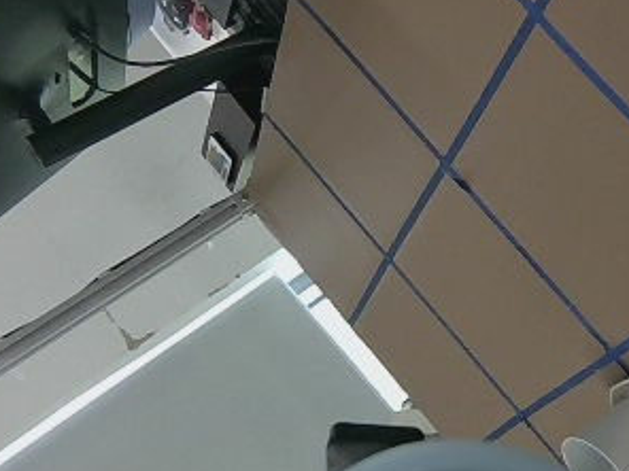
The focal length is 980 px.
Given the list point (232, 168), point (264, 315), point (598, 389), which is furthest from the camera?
point (264, 315)

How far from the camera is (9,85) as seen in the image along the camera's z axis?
42.46 inches

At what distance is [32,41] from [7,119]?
4.57 inches

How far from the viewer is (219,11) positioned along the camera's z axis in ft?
4.139

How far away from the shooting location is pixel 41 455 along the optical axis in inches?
93.69

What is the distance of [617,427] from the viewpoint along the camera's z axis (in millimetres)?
852

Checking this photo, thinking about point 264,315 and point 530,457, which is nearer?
point 530,457

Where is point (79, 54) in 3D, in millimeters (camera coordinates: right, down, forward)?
(-267, -207, 1146)

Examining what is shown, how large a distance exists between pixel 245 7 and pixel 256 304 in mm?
1461

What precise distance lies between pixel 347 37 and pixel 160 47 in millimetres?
603

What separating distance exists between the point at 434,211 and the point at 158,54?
64.7 centimetres

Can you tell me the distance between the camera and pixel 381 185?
3.495 feet

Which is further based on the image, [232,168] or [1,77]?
[232,168]

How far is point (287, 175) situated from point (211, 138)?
193 millimetres

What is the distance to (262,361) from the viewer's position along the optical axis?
100.23 inches

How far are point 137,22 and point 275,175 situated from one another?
1.107 feet

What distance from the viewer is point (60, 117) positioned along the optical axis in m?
1.217

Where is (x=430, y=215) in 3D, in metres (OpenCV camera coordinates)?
(0.120, -0.021, 1.012)

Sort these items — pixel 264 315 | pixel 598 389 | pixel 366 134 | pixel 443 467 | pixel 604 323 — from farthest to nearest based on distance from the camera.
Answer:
1. pixel 264 315
2. pixel 366 134
3. pixel 598 389
4. pixel 604 323
5. pixel 443 467

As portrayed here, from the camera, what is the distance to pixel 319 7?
96.3cm

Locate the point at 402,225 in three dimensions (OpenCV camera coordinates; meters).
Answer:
(0.097, -0.011, 1.079)

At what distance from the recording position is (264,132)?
4.052 ft

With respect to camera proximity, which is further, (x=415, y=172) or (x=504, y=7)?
(x=415, y=172)
